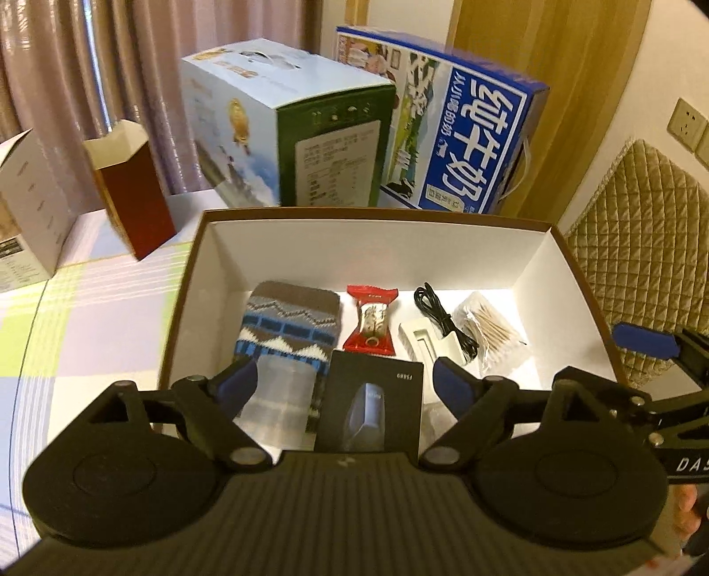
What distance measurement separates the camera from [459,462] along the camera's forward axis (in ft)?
0.189

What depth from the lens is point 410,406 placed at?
245mm

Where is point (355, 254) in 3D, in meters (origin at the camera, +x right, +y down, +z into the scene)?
(0.008, -0.025, 0.312)

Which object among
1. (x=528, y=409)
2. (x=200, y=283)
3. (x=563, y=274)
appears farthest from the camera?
(x=563, y=274)

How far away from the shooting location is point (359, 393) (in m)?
0.248

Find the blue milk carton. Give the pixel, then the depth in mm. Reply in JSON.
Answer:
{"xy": [461, 146], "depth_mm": 342}

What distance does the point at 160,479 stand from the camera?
0.154 ft

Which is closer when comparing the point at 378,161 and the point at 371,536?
the point at 371,536

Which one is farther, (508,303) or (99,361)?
(508,303)

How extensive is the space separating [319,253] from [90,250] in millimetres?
347

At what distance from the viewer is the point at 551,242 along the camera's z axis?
0.292m

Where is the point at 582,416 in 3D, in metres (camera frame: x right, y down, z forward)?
(0.067, 0.038, 0.070)

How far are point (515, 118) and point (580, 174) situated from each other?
0.567m

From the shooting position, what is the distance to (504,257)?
32.7 cm

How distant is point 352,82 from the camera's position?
249 mm

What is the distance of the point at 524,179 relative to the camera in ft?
1.994

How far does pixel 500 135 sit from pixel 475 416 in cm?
32.1

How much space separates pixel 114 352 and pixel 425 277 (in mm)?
351
